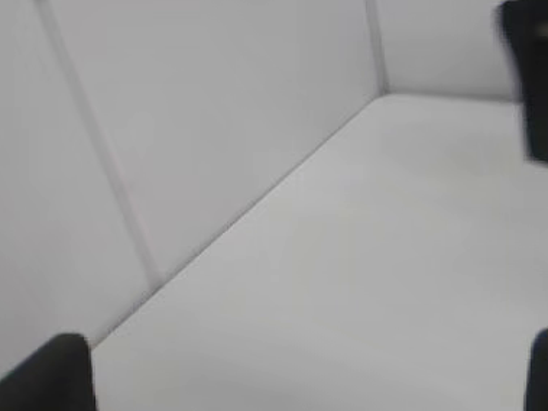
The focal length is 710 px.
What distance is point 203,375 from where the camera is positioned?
18.85 inches

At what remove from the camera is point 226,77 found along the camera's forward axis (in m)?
0.631

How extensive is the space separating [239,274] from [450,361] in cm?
18.6

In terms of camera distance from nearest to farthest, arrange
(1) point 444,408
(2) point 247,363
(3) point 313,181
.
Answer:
1. (1) point 444,408
2. (2) point 247,363
3. (3) point 313,181

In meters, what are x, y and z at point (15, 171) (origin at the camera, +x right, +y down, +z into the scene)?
(-0.176, -0.023, 0.492)

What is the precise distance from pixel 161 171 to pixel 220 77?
0.343 ft

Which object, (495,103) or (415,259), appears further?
(495,103)

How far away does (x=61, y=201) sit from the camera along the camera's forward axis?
1.716ft

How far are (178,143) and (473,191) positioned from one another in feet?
0.809

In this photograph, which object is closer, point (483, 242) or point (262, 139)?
point (483, 242)

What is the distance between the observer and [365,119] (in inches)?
28.46

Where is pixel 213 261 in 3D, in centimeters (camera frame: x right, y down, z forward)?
(-4.9, 4.5, 58.3)

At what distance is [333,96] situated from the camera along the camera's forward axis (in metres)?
0.760

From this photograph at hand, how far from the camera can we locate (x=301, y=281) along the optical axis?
1.751ft

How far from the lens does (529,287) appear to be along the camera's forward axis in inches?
18.57

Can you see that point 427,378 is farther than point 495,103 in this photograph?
No

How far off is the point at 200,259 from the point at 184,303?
51 mm

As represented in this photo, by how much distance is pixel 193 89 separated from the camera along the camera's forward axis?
60.2 centimetres

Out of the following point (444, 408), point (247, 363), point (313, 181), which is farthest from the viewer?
point (313, 181)

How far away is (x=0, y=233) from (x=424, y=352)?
0.291 metres

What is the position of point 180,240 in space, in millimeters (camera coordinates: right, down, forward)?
(-80, 30, 612)

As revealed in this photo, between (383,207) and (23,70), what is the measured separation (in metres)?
0.294

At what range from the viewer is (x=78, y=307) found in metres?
0.545
